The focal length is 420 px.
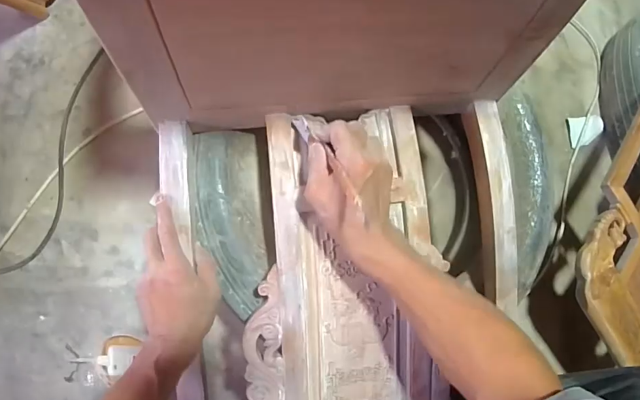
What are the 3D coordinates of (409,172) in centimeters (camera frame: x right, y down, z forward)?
(10.3, -2.9, 47.4)

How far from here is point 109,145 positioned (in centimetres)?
64.4

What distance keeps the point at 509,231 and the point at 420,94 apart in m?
0.202

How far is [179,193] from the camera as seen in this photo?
0.447m

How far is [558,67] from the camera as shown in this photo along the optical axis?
820mm

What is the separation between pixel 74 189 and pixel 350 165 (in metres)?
0.490

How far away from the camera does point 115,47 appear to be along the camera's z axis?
11.69 inches

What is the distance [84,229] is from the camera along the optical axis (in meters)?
0.610

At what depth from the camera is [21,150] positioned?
60.3 centimetres

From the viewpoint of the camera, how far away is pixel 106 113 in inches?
25.36

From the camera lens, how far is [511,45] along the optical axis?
1.252 ft

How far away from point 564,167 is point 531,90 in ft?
0.578

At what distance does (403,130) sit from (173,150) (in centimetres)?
26.8

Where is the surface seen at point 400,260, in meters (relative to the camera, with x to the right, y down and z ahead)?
(0.075, 0.056, 0.379)

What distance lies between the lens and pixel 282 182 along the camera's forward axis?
45.5cm

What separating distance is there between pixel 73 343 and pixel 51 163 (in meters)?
0.314

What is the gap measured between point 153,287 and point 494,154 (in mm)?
425

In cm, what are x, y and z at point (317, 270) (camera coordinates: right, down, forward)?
(-0.1, 7.7, 45.6)
